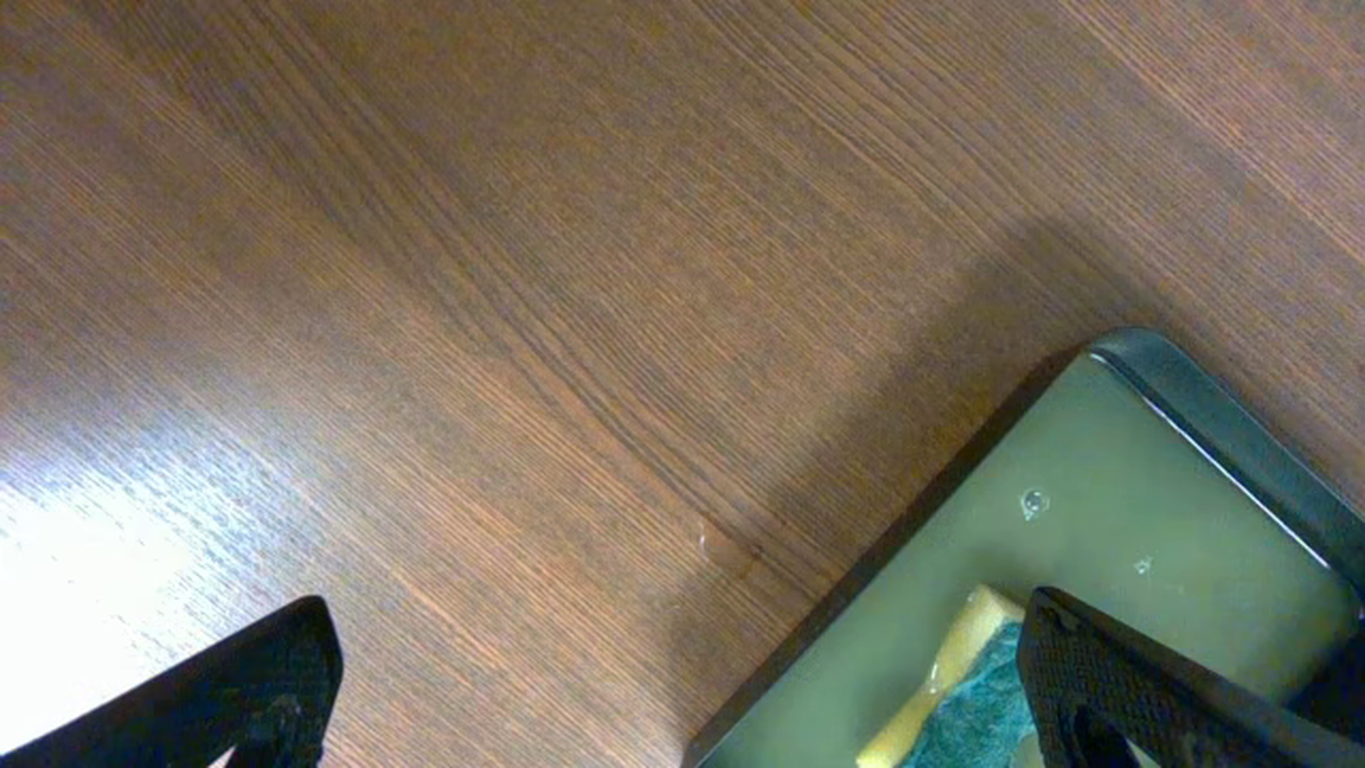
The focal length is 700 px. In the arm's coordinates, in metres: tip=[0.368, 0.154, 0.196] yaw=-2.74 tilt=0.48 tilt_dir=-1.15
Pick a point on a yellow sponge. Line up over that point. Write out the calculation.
Yellow sponge: pixel (988, 609)
Where the gripper would land: (686, 473)
Gap right in the image ≈ 0.128 m
Gap up in the image ≈ -0.056 m
Image right, in the arm's axes = (cos(yaw), sin(yaw)) = (cos(-2.74), sin(-2.74)) = (-0.920, -0.391)
Image up, in the arm's axes = (-sin(yaw), cos(yaw)) = (0.391, -0.920)
Move = gap right × image right + gap up × image up = 0.128 × (-0.920, -0.391) + (-0.056) × (0.391, -0.920) = (-0.140, 0.001) m
Target = tip + move = (0.368, 0.154) + (-0.140, 0.001) = (0.228, 0.155) m
Length of the move = √((-0.140)² + 0.001²) = 0.140 m
Lined up already (within 0.02 m)? 0.140 ≥ 0.02, so no
